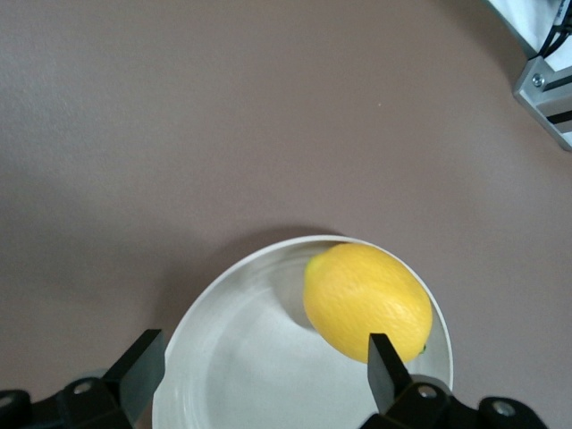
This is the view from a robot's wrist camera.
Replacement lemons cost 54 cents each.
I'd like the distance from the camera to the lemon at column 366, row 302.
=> 0.180 m
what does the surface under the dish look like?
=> plain, smooth brownish-grey
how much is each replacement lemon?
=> 54 cents
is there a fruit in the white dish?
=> yes, there is one
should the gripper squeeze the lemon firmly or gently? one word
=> gently
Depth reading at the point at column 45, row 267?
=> 0.190 m
